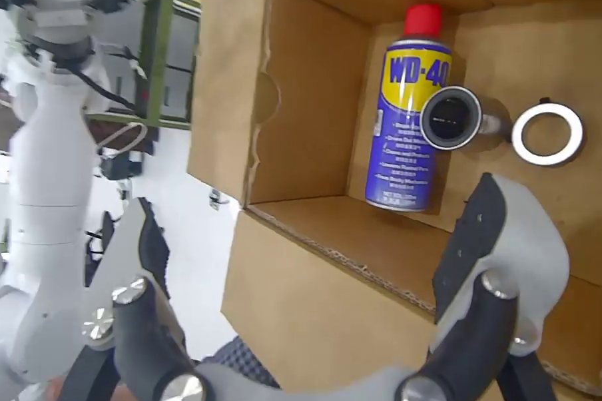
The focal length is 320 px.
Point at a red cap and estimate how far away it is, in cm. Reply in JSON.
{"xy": [425, 16], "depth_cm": 29.1}
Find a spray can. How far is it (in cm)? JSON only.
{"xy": [416, 68], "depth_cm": 28.2}
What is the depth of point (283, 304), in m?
0.272
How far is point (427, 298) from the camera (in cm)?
18.7
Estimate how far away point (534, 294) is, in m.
0.073
